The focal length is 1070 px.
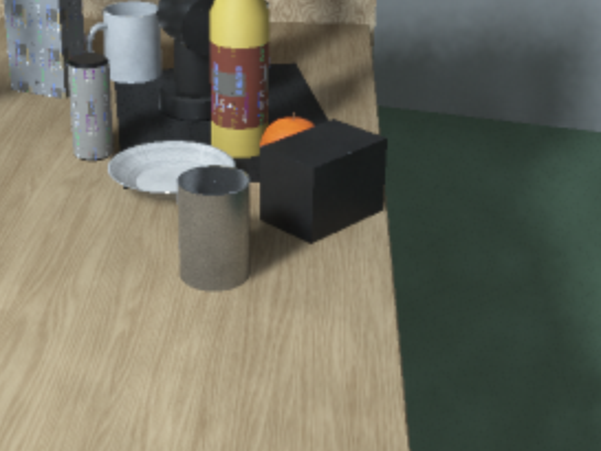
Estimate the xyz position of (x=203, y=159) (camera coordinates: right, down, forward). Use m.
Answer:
(-0.124, -0.085, 1.361)

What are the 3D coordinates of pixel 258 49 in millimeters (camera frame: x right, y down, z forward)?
(-53, -223, 1343)

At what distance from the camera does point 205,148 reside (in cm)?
136.9

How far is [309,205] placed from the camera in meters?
1.175

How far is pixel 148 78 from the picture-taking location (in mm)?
1657

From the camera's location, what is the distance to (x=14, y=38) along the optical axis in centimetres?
157.0

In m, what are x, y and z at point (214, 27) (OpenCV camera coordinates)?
(-0.108, -0.250, 1.336)

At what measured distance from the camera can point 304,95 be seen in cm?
161.5

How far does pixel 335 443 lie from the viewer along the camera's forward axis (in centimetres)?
89.0

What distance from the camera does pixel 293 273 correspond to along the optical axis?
1.134 m

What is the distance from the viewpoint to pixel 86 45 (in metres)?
1.616

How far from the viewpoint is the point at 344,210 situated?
1.216 metres
